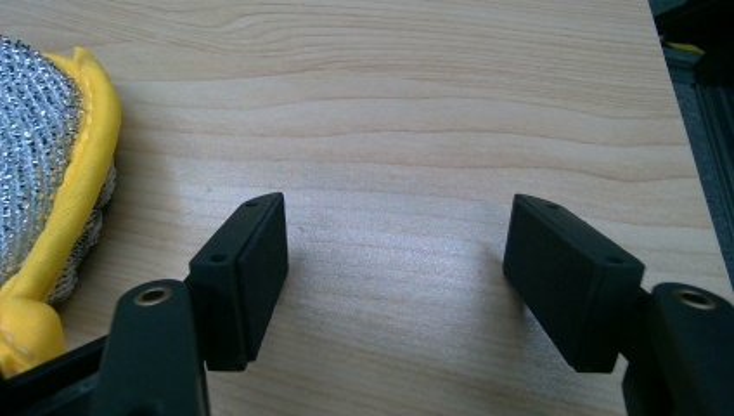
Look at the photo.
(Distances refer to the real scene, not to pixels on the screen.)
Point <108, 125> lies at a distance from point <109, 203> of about 3 centimeters.
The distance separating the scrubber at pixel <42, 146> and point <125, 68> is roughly 7 centimeters.
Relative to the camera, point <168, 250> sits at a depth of 11 centimeters.
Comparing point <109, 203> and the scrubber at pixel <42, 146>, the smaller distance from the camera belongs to the scrubber at pixel <42, 146>.
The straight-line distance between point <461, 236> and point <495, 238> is 1 centimeter.
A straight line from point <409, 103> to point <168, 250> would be 9 centimeters long.
